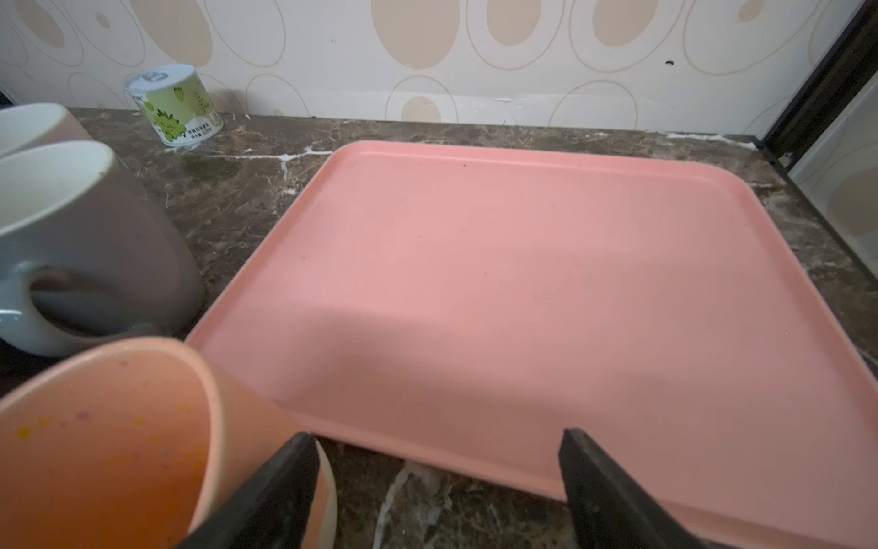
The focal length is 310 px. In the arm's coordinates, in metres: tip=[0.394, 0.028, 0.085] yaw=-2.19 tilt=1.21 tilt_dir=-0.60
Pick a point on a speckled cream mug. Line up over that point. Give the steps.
Speckled cream mug: pixel (105, 447)
Going straight down, the gripper lands at: (444, 491)
Offset right in the image ≈ -0.111 m
Offset up in the image ≈ 0.003 m
Image right, in the arm's axes = (cos(yaw), sin(yaw)) = (cos(-2.19), sin(-2.19)) = (-0.580, -0.814)
Image up, in the arm's axes = (-sin(yaw), cos(yaw)) = (0.814, -0.580)
Move = offset right · image right + offset up · image up = -0.111 · (-0.580, -0.814) + 0.003 · (0.814, -0.580) = (0.067, 0.089) m
New position = tip + move = (0.394, 0.028) + (0.067, 0.089) = (0.461, 0.117) m
Distance to move = √(0.067² + 0.089²) = 0.111 m
Lined up already (within 0.02 m)? 0.111 ≥ 0.02, so no
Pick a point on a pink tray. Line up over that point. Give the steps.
Pink tray: pixel (473, 300)
Going straight down, the gripper lands at: (444, 491)
Offset right in the image ≈ 0.022 m
Offset up in the image ≈ 0.103 m
Image right, in the arm's axes = (cos(yaw), sin(yaw)) = (cos(-2.19), sin(-2.19)) = (-0.580, -0.814)
Image up, in the arm's axes = (-sin(yaw), cos(yaw)) = (0.814, -0.580)
Move = offset right · image right + offset up · image up = 0.022 · (-0.580, -0.814) + 0.103 · (0.814, -0.580) = (0.071, -0.078) m
New position = tip + move = (0.394, 0.028) + (0.071, -0.078) = (0.465, -0.050) m
Distance to move = √(0.071² + (-0.078)²) = 0.105 m
Lined up already (within 0.02 m)? 0.105 ≥ 0.02, so no
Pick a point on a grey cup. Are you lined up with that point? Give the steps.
Grey cup: pixel (99, 271)
Going straight down, the gripper lands at: (444, 491)
Offset right in the image ≈ -0.173 m
Offset up in the image ≈ 0.081 m
Image right, in the arm's axes = (cos(yaw), sin(yaw)) = (cos(-2.19), sin(-2.19)) = (-0.580, -0.814)
Image up, in the arm's axes = (-sin(yaw), cos(yaw)) = (0.814, -0.580)
Move = offset right · image right + offset up · image up = -0.173 · (-0.580, -0.814) + 0.081 · (0.814, -0.580) = (0.166, 0.094) m
New position = tip + move = (0.394, 0.028) + (0.166, 0.094) = (0.560, 0.122) m
Distance to move = √(0.166² + 0.094²) = 0.191 m
Lined up (within 0.02 m)? 0.191 ≥ 0.02, so no
